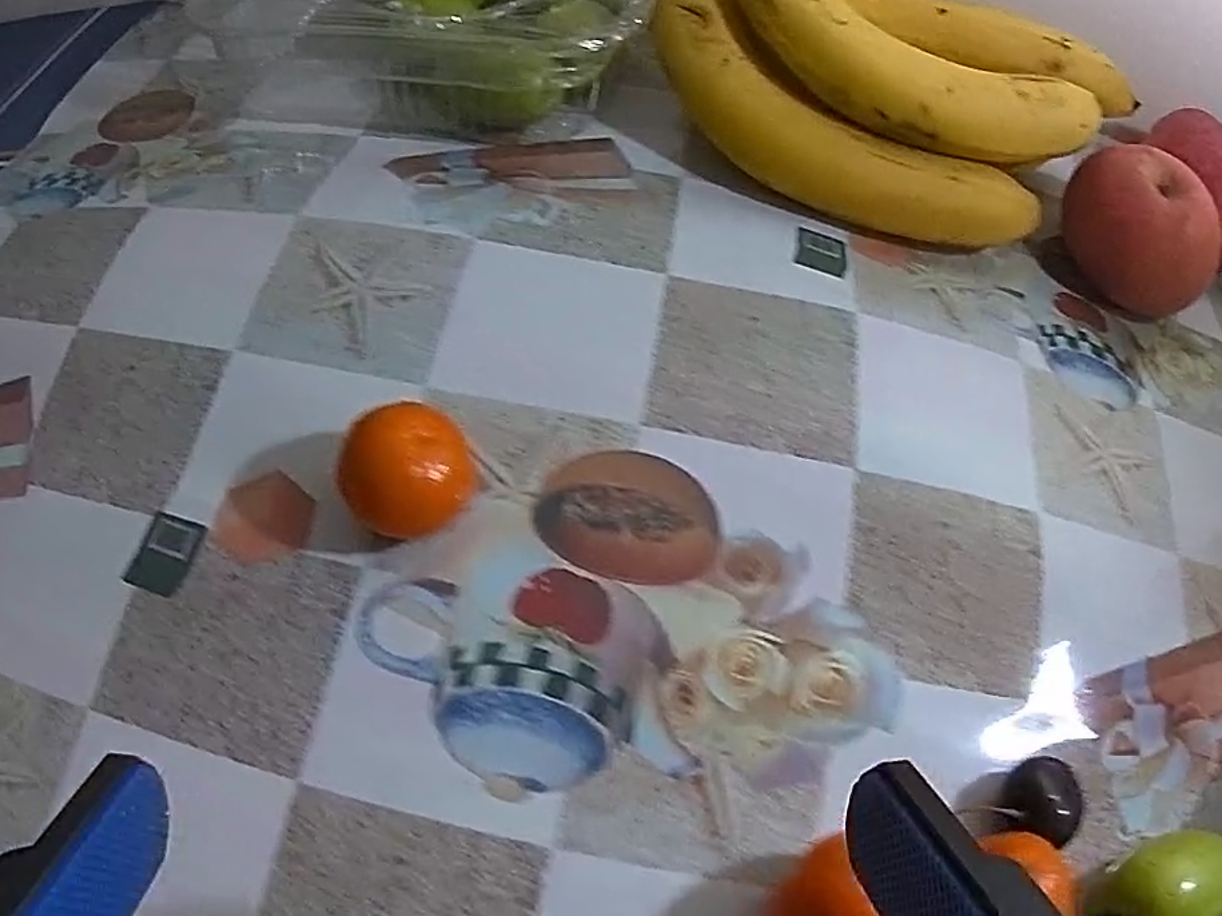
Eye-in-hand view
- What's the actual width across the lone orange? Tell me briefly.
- For the lone orange, the width is 0.036 metres.
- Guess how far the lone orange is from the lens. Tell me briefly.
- The estimated depth of the lone orange from the camera is 0.206 metres.
